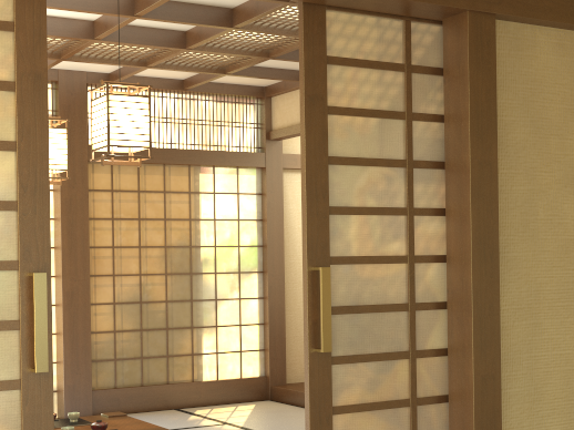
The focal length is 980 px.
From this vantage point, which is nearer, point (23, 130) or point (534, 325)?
point (23, 130)

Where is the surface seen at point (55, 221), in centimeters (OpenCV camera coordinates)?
(-200, 5, 841)

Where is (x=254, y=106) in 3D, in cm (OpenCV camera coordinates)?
(-32, -103, 949)

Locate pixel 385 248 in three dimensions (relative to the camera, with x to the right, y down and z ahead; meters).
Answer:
(0.36, 0.13, 3.68)

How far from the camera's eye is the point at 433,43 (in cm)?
385

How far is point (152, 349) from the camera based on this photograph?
8794 mm

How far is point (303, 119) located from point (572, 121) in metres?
1.21

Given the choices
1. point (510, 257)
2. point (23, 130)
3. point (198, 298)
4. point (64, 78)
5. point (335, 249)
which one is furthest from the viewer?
point (198, 298)

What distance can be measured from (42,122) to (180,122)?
6.10 metres

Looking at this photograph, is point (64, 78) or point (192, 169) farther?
point (192, 169)

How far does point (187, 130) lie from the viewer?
358 inches

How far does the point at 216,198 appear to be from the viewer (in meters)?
9.22

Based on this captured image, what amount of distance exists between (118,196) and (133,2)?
2.70 m

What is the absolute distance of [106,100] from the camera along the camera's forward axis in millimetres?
4570

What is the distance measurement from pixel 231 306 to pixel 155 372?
0.98 meters

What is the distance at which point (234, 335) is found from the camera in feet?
30.3

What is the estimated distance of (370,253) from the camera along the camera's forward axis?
11.9ft

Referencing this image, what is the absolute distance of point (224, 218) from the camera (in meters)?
9.25

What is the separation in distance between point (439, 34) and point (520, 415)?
1504mm

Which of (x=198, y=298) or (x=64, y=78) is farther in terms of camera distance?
(x=198, y=298)

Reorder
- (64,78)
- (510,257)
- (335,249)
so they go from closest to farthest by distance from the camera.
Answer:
(335,249) → (510,257) → (64,78)

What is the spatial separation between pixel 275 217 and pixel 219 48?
238cm

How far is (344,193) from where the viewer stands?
3.59m
